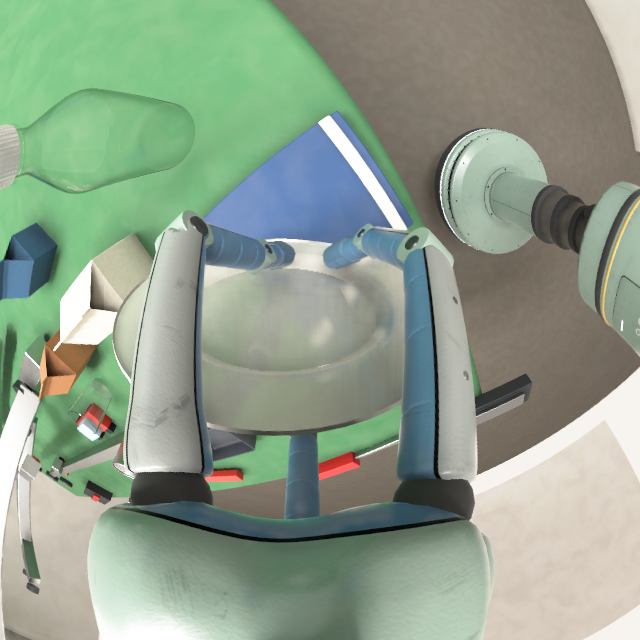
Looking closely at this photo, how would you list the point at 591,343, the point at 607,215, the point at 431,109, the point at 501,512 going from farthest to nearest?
the point at 501,512 → the point at 591,343 → the point at 431,109 → the point at 607,215

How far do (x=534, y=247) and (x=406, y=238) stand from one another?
57.72 inches

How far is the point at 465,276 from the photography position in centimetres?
115.5

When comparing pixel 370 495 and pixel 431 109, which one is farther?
pixel 370 495

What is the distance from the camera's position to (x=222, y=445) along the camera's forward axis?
49.6 centimetres

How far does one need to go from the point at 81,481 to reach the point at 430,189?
2169 mm

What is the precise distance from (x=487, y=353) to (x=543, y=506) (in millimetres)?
3453

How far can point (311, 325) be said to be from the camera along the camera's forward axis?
123 mm

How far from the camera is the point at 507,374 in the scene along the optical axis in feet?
5.140

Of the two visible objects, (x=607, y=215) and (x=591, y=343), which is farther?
(x=591, y=343)

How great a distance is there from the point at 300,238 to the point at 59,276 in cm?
37.0

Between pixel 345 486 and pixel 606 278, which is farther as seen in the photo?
pixel 345 486

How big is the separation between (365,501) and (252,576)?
11.611 feet

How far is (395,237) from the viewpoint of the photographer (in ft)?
0.303

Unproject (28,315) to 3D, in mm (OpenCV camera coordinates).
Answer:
(-551, -9, 311)

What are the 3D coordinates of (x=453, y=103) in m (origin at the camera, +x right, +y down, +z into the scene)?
(0.505, -0.819, 0.729)

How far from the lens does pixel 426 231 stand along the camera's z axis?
77 millimetres

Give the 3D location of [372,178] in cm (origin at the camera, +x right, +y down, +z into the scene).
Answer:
(4.7, -12.6, 22.1)

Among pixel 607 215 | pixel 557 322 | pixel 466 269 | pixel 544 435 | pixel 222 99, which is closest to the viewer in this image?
pixel 222 99

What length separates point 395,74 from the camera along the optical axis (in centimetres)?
68.2

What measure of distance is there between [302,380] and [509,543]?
15.391ft

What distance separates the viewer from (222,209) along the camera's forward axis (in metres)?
0.235

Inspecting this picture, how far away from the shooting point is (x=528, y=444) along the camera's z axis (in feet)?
7.652
